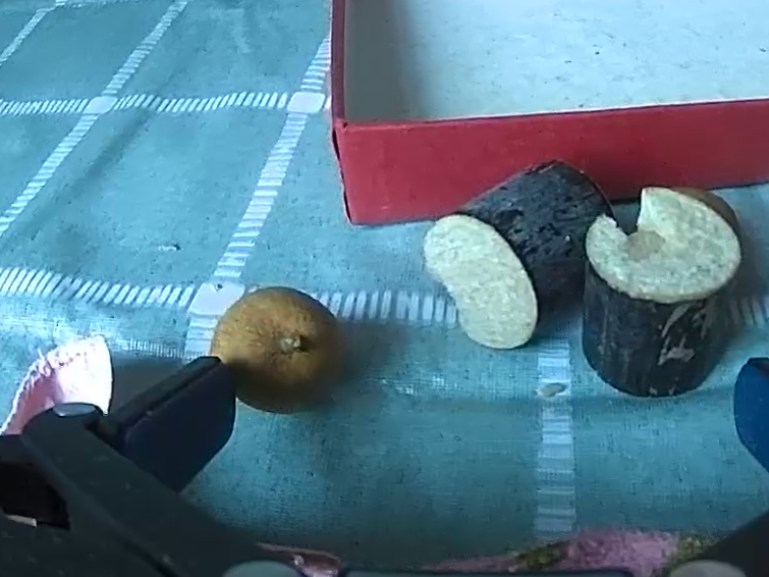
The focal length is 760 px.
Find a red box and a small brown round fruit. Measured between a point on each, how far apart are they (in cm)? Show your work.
Red box: pixel (600, 37), depth ≈ 29.7 cm
Small brown round fruit: pixel (278, 341), depth ≈ 14.8 cm
Gap across the image ≈ 12.5 cm
Depth gap = 29.7 − 14.8 = 14.9 cm
Straight-line distance = √(gap across the image² + depth gap²) = √(12.5² + 14.9²) = 19.4 cm
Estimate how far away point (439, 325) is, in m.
0.18
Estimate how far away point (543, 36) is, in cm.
30.0
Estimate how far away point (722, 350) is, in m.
0.17
